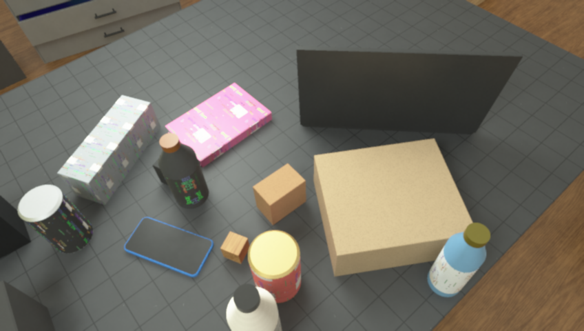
**Tell me the distance from the camera to pixel [381, 183].**
68.4cm.

**Could you tell me how far apart the box near [387, 205] and the can near [276, 264] really are?**
20.3cm.

**So how far away from us is the phone near [169, 246] in this picture?**
71.2cm.

